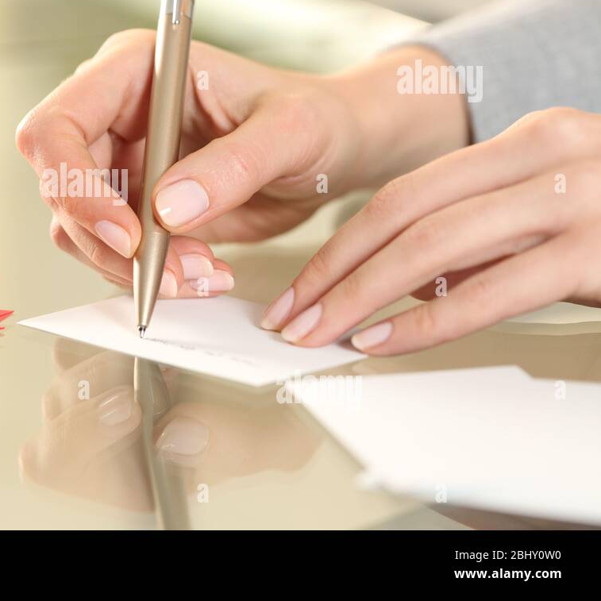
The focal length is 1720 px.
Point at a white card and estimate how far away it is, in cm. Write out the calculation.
Location: (197, 339)
Edges: (26, 320), (360, 357)
Apparent size = √((360 − 26)² + (357 − 320)²) = 336 px
True size ≈ 10.0 cm
Distance = focal length × true size / apparent size = 1720 × 10.0 / 336 = 51.2 cm
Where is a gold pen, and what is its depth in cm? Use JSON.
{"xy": [167, 97], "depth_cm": 54.5}
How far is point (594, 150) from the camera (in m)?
0.530
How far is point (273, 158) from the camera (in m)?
0.557
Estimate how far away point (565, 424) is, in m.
0.458
